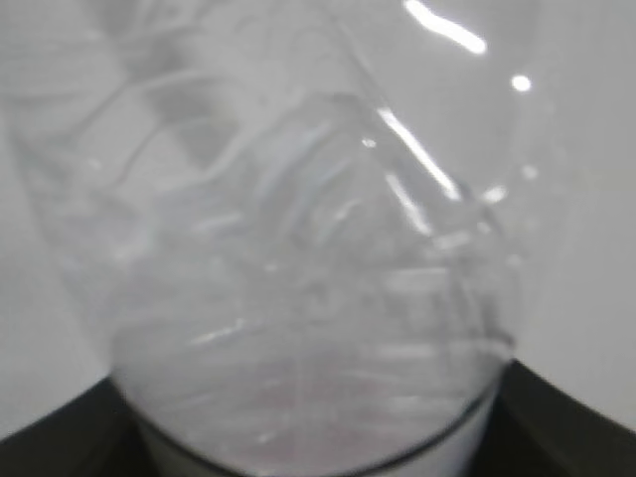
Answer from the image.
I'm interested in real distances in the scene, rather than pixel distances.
The spot at (7, 352) and the spot at (45, 275) sit about 0.04 m from each other.
The 3D distance between the spot at (49, 280) and the spot at (33, 324) comes to 0.02 m.
The camera sees the spot at (25, 248) at a depth of 0.23 m.
The camera depth at the spot at (7, 352) is 0.20 m.
The distance of the spot at (25, 248) from the spot at (74, 368) is about 0.06 m.
In camera coordinates, the spot at (33, 324) has a depth of 0.22 m.
The camera is separated from the spot at (74, 368) by 0.23 m.
